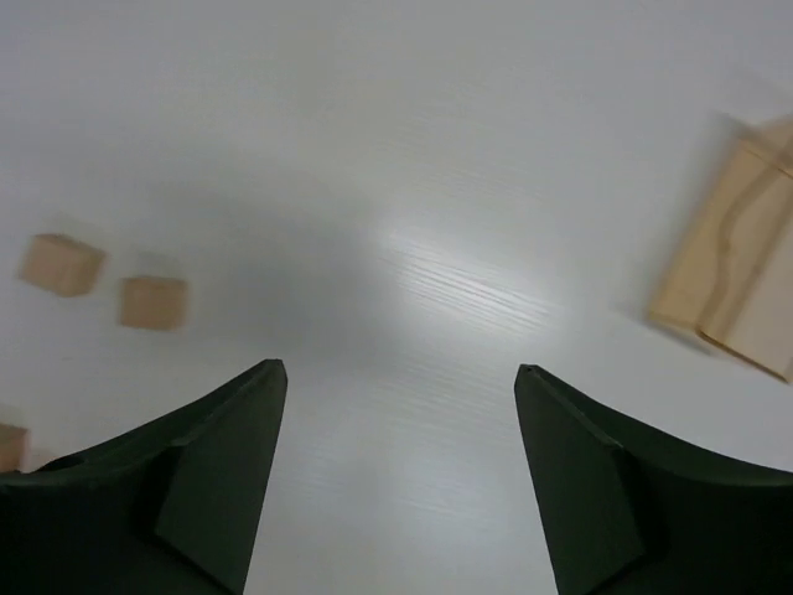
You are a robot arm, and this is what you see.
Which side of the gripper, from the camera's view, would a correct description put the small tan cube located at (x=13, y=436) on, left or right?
left
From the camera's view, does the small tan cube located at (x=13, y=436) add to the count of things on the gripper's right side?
no
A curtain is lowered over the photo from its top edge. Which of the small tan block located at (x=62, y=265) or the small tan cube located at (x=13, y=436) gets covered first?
the small tan block
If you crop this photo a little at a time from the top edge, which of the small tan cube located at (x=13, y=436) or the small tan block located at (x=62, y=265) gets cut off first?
the small tan block
